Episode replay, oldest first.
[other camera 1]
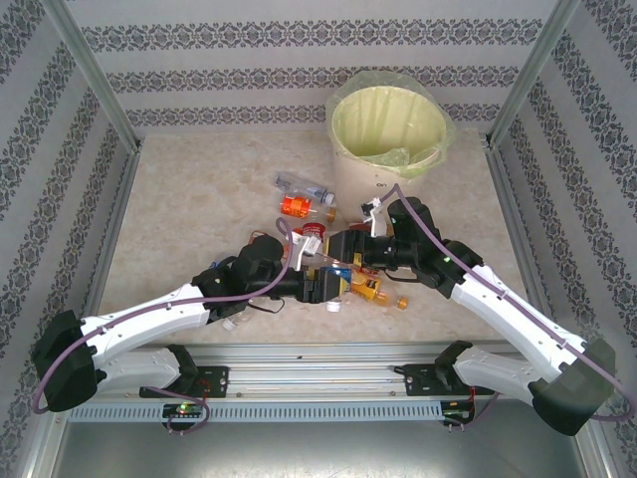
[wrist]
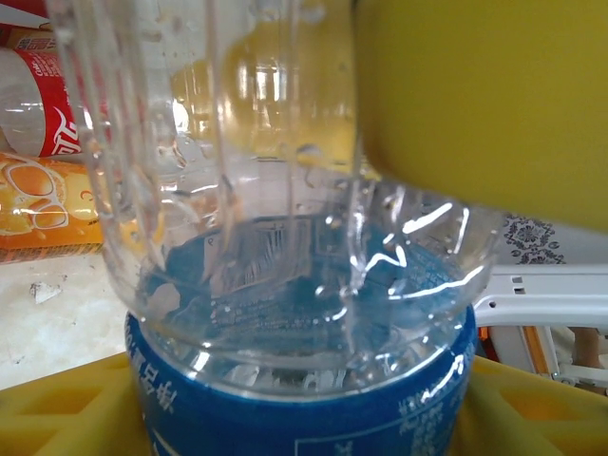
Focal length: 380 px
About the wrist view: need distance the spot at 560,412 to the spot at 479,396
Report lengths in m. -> About 0.014 m, straight-line.
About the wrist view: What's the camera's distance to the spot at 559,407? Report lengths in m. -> I'd say 0.068 m.
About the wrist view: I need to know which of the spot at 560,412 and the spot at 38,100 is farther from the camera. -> The spot at 38,100 is deeper.
